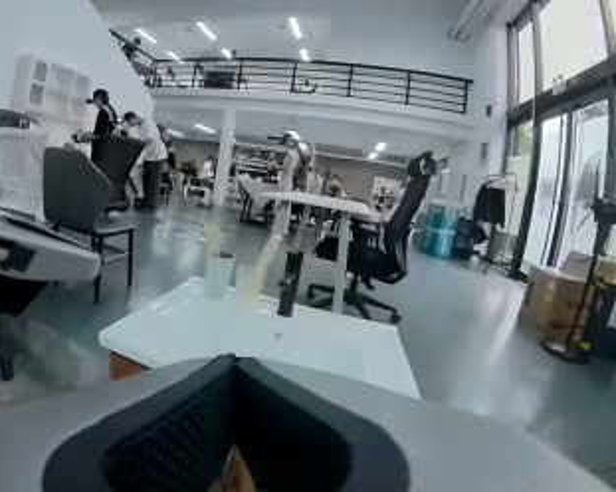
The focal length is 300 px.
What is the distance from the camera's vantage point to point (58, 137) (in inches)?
106.00

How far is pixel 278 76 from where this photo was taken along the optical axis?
600.3 cm

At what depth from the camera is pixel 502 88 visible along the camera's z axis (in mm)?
4476

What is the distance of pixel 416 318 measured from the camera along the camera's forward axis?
2.245m

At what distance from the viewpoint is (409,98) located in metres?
5.624

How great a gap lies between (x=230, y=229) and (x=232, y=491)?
12.144ft

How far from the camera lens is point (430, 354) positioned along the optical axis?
5.745 feet

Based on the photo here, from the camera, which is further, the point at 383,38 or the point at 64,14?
the point at 383,38

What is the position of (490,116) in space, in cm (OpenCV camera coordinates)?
(321.1, -211.4, 471.4)

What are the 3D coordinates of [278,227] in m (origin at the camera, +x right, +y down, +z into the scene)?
(-0.153, -0.098, 1.571)

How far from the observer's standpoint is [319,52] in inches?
250.25

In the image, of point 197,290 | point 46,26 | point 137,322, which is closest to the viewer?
point 137,322

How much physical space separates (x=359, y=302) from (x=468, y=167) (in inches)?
187.90

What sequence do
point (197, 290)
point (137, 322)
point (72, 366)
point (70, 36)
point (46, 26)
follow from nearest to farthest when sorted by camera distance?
point (137, 322)
point (197, 290)
point (72, 366)
point (46, 26)
point (70, 36)

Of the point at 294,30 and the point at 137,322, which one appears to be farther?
the point at 294,30

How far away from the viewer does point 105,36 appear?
119.30 inches

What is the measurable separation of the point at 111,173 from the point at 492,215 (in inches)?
199.65

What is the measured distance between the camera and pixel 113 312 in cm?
134.7

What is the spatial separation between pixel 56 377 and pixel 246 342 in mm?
1182

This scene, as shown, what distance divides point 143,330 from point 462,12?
23.756 feet

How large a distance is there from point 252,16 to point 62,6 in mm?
4394

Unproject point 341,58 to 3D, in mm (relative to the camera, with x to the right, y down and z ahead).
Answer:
(851, -3887, 5731)
